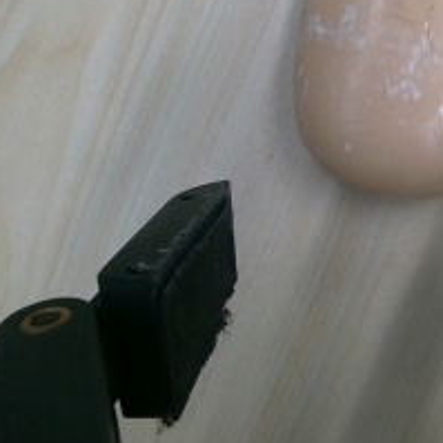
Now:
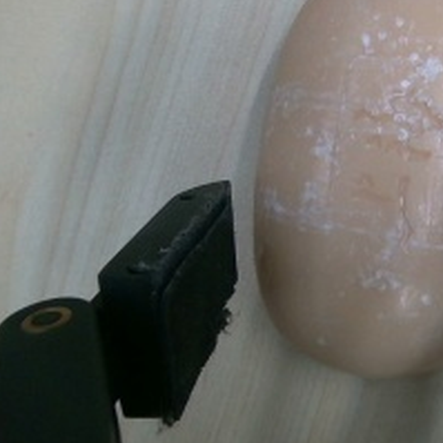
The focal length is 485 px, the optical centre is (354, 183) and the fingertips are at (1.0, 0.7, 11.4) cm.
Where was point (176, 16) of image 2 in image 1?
out of view
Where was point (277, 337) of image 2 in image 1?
[305, 167]
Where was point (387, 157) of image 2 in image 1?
out of view
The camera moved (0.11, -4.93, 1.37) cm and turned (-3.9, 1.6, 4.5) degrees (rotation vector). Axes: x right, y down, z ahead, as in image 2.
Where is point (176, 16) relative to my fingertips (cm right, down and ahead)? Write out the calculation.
In image 1: out of view, so can't triangulate
Depth ≈ 12.6 cm
Right of the camera = (x − centre x) × depth / focal length = (176 − 354) × 12.6 / 485 = -4.6 cm
Down from the camera = (y − centre y) × depth / focal length = (16 − 183) × 12.6 / 485 = -4.3 cm
Offset = (right, down, depth) − fingertips = (-4.6, -4.3, 12.6) − (1.0, 0.7, 11.4) = (-5.6, -5.0, 1.2) cm
Between the fingers? no
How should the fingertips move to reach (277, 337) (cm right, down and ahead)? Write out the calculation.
In image 1: (305, 167)
Lens distortion: small
Corrected for the turn = (305, 167) rotated by (3.9, -1.6, -4.5) degrees = (289, 138)
Parallax in y = 138 − 337 = -199 px
Pixels from centre = 138 − 183 = -45 px
Depth = (focal length × move down − pixels from centre × move ahead) / parallax = (485 × (-4.93) − (-45) × 1.37) / (-199) = (-2391.05 − (-61.65)) / (-199) = -2329.4 / (-199) = 11.7 cm
Right of the camera = (x − centre x) × depth / focal length = (277 − 354) × 11.7 / 485 = -1.9 cm
Down from the camera = (y − centre y) × depth / focal length = (337 − 183) × 11.7 / 485 = 3.7 cm
Offset = (right, down, depth) − fingertips = (-1.9, 3.7, 11.7) − (1.0, 0.7, 11.4) = (-2.9, 3.0, 0.3) cm
Between the fingers? no
